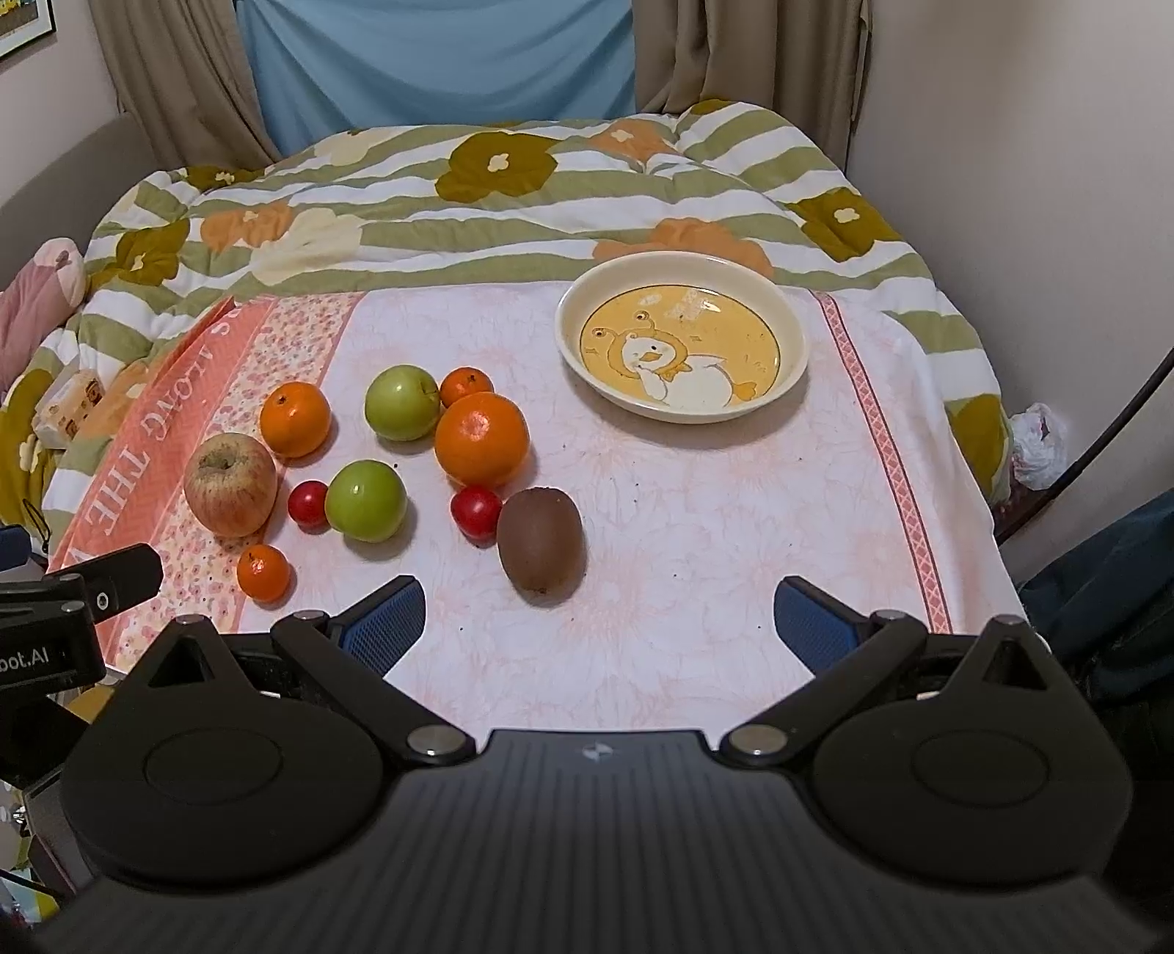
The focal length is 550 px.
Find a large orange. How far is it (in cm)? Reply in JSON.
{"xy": [483, 439], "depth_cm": 33.0}
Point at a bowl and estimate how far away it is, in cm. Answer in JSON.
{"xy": [679, 336], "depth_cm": 43.9}
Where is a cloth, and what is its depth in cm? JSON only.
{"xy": [792, 57], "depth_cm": 109.8}
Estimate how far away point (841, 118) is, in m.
1.20
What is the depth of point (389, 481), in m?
0.32
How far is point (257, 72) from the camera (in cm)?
111.3
